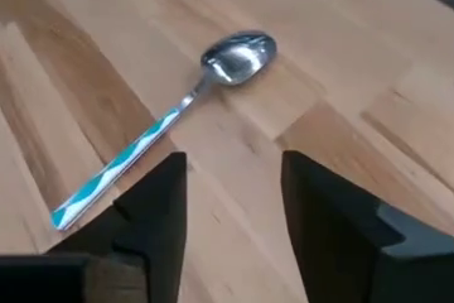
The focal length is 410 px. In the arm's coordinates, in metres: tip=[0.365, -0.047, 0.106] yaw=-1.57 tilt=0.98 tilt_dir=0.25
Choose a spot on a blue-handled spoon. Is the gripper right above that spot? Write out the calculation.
Blue-handled spoon: pixel (164, 128)
Spot straight below the gripper: (300, 257)
Offset right in the picture ≈ -0.072 m
Offset up in the picture ≈ 0.079 m
Picture right, in the arm's axes = (cos(yaw), sin(yaw)) = (cos(-1.57), sin(-1.57)) = (0.001, -1.000)
Picture up, in the arm's axes = (-sin(yaw), cos(yaw)) = (1.000, 0.001)
Move = offset right · picture right + offset up · picture up = -0.072 · (0.001, -1.000) + 0.079 · (1.000, 0.001) = (0.079, 0.072) m
Goal = tip + move = (0.365, -0.047) + (0.079, 0.072) = (0.444, 0.025) m
Length of the move = √(0.079² + 0.072²) = 0.107 m
Lined up (within 0.02 m)? 0.107 ≥ 0.02, so no
